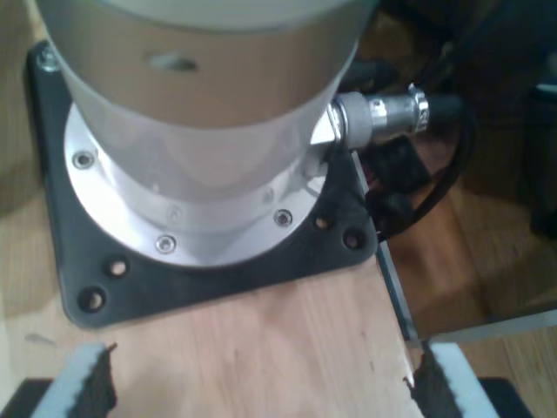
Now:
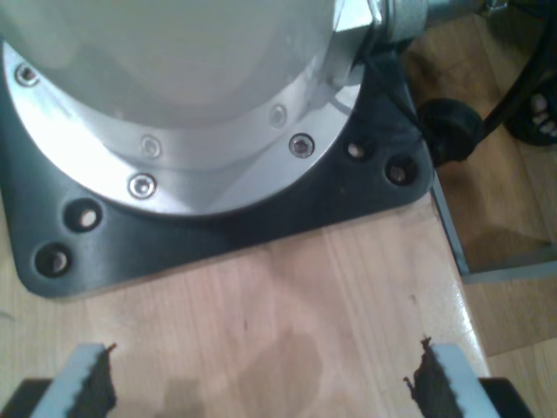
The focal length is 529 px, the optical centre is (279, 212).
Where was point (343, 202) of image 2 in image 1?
[312, 260]
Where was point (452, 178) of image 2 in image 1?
[402, 255]
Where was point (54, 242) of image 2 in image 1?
[92, 285]
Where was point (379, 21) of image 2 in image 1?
[339, 137]
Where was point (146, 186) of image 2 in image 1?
[168, 245]
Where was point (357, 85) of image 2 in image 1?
[323, 177]
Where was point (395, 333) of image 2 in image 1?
[349, 361]
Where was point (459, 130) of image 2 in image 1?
[396, 211]
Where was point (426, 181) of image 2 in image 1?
[372, 247]
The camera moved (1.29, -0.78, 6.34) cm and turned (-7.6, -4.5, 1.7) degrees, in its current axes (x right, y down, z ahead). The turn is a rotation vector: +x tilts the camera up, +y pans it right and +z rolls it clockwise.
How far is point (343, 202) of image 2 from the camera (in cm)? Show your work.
In image 1: (312, 260)
Lens distortion: small
Corrected for the turn = (312, 260) rotated by (7.6, 4.5, -1.7) degrees = (354, 188)
Disparity in y = 188 - 202 = -14 px
Pixels from centre = 188 - 212 = -24 px
Depth = (focal length * move down - pixels from centre * move ahead) / disparity = (529 * (-0.78) - (-24) * 6.34) / (-14) = (-412.62 - (-152.16)) / (-14) = -260.46 / (-14) = 18.6 cm
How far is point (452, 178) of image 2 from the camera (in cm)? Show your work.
In image 1: (402, 255)
Lens distortion: small
Corrected for the turn = (402, 255) rotated by (7.6, 4.5, -1.7) degrees = (447, 180)
Disparity in x = 447 - 452 = -5 px, too small to triangulate
Estimated depth: about 92.7 cm
